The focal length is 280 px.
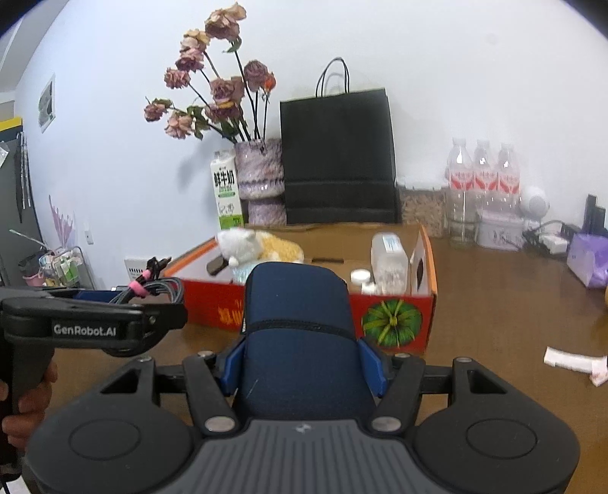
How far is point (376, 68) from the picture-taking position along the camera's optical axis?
0.543 meters

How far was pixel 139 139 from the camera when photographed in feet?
2.928

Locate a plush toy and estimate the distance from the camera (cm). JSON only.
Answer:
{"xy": [257, 247], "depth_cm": 40.7}

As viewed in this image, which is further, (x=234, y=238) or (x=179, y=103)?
(x=179, y=103)

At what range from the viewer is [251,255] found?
39.7 centimetres

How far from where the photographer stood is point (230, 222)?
0.769m

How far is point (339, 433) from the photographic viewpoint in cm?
5.4

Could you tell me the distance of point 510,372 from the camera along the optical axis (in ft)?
0.708

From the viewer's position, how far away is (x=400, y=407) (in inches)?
2.48

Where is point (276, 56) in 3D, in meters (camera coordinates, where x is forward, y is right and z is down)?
(0.605, -0.078, -0.597)

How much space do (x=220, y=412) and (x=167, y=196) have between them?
107.7 cm

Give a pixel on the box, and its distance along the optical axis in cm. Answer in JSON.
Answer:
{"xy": [394, 320], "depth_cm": 25.8}

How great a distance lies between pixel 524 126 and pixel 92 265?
2.141m

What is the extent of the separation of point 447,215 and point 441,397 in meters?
0.440

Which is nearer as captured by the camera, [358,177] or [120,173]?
[358,177]

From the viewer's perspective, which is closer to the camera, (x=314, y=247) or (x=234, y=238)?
(x=234, y=238)

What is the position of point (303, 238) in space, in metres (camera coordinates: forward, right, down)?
(0.507, -0.003, -0.064)

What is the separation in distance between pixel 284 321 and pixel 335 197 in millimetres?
541

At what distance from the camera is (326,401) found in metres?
0.091

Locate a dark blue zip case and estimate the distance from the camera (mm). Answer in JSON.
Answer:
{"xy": [300, 326], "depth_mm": 117}

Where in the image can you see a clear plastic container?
(388, 262)
